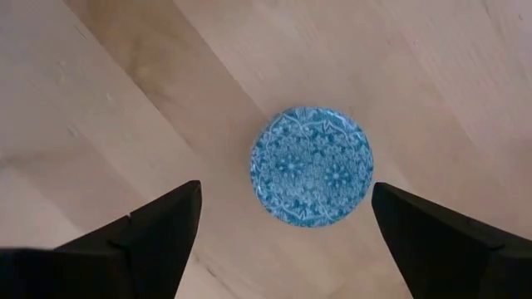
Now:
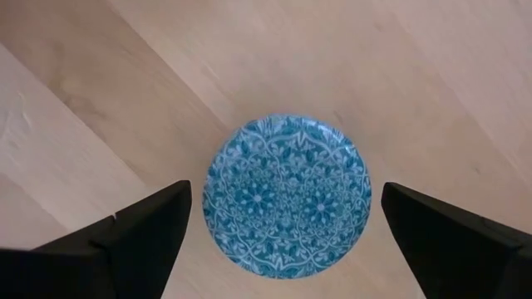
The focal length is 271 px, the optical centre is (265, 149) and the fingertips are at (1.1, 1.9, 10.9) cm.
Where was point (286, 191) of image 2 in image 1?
[312, 162]
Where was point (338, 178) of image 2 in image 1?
[350, 155]
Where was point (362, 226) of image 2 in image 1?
[364, 192]
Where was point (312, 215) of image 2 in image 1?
[329, 181]
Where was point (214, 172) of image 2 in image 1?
[261, 144]
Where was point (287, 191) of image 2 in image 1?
[312, 162]
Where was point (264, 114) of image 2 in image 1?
[293, 104]
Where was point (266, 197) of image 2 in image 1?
[297, 165]
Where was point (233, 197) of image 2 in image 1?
[273, 164]
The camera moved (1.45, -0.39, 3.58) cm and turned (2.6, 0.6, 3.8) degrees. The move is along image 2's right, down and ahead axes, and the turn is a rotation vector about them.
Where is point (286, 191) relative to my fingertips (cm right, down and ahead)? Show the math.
Match in image 1: (312, 162)
Lens distortion: small
Without the rotation = (312, 162) rotated by (-2.6, -0.6, -3.8) degrees = (310, 171)
Parallax in x = 310 − 286 = 24 px
Pixels from centre = 310 − 265 = 45 px
Depth = (focal length × move right − pixels from centre × move ahead) / parallax = (271 × 1.45 − 45 × 3.58) / 24 = (392.95 − 161.1) / 24 = 231.85 / 24 = 9.7 cm
Right of the camera = (x − centre x) × depth / focal length = (286 − 265) × 9.7 / 271 = 0.8 cm
Down from the camera = (y − centre y) × depth / focal length = (191 − 149) × 9.7 / 271 = 1.5 cm
From the fingertips = (right, down, depth) − fingertips = (0.8, 1.5, 9.7) − (1.1, 1.9, 10.9) = (-0.3, -0.4, -1.2) cm
Would closing now pinch that exact spot? yes
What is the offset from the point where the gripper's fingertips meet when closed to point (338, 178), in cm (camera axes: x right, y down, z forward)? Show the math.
Match in image 1: (350, 155)
Lens distortion: small
Without the rotation = (350, 155) rotated by (-2.6, -0.6, -3.8) degrees = (348, 162)
Parallax in y = 162 − 178 = -16 px
Pixels from centre = 162 − 149 = 13 px
Depth = (focal length × move down − pixels from centre × move ahead) / parallax = (271 × (-0.39) − 13 × 3.58) / (-16) = (-105.69 − 46.54) / (-16) = -152.23 / (-16) = 9.5 cm
Right of the camera = (x − centre x) × depth / focal length = (338 − 265) × 9.5 / 271 = 2.6 cm
Down from the camera = (y − centre y) × depth / focal length = (178 − 149) × 9.5 / 271 = 1.0 cm
From the fingertips = (right, down, depth) − fingertips = (2.6, 1.0, 9.5) − (1.1, 1.9, 10.9) = (1.5, -0.9, -1.4) cm
Would closing now pinch that exact spot? maybe
